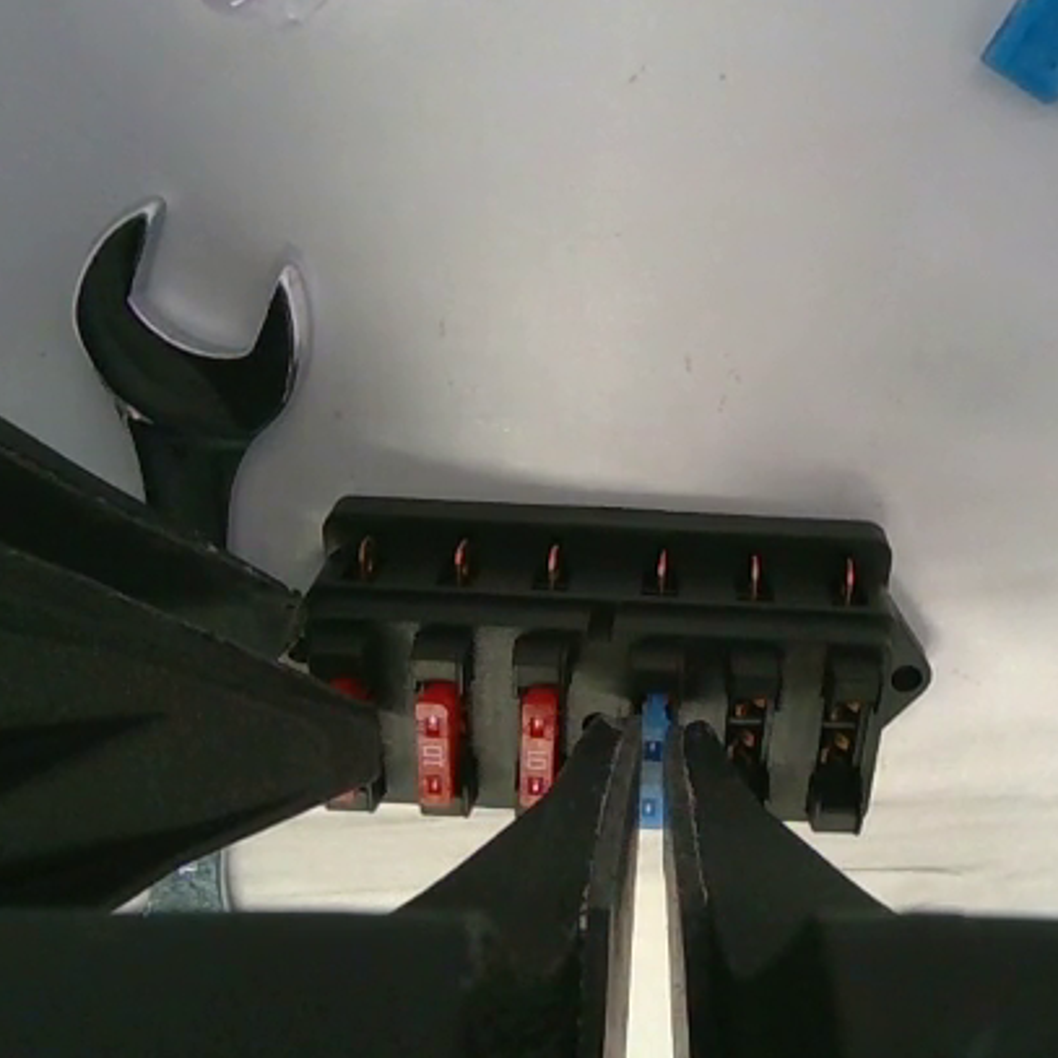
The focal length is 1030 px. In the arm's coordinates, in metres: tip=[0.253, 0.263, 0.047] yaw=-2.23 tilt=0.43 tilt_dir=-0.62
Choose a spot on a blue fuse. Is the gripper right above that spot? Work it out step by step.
Blue fuse: pixel (1054, 32)
Where the gripper would land: (635, 701)
Gap right in the image ≈ 0.058 m
Gap up in the image ≈ 0.093 m
Image right, in the arm's axes = (cos(yaw), sin(yaw)) = (cos(-2.23), sin(-2.23)) = (-0.612, -0.790)
Image up, in the arm's axes = (-sin(yaw), cos(yaw)) = (0.790, -0.612)
Move = gap right · image right + gap up · image up = 0.058 · (-0.612, -0.790) + 0.093 · (0.790, -0.612) = (0.038, -0.103) m
New position = tip + move = (0.253, 0.263) + (0.038, -0.103) = (0.291, 0.160) m
Length of the move = √(0.038² + (-0.103)²) = 0.110 m
Lined up (within 0.02 m)? 0.110 ≥ 0.02, so no
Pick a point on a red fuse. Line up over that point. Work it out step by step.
Red fuse: pixel (440, 729)
Where the gripper would land: (635, 701)
Gap right in the image ≈ -0.029 m
Gap up in the image ≈ -0.001 m
Image right, in the arm's axes = (cos(yaw), sin(yaw)) = (cos(-2.23), sin(-2.23)) = (-0.612, -0.790)
Image up, in the arm's axes = (-sin(yaw), cos(yaw)) = (0.790, -0.612)
Move = gap right · image right + gap up · image up = -0.029 · (-0.612, -0.790) + (-0.001) · (0.790, -0.612) = (0.017, 0.024) m
New position = tip + move = (0.253, 0.263) + (0.017, 0.024) = (0.270, 0.287) m
Length of the move = √(0.017² + 0.024²) = 0.029 m
Lined up before the move (within 0.02 m)? 0.029 ≥ 0.02, so no
